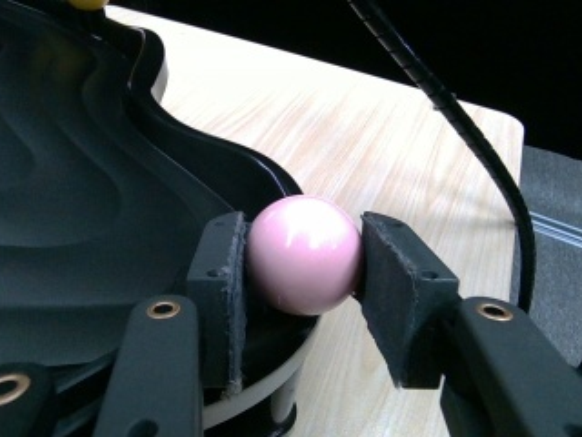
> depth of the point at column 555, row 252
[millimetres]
Approximately 1233 millimetres.
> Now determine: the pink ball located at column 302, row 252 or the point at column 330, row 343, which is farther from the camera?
the point at column 330, row 343
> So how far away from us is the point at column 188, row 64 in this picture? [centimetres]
About 46.2 centimetres.
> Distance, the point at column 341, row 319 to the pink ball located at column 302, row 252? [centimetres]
Straight line: 16.5 centimetres.
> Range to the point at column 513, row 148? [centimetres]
Close to 40.3 centimetres.
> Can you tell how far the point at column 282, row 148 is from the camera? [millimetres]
It's roughly 361 millimetres from the lens.
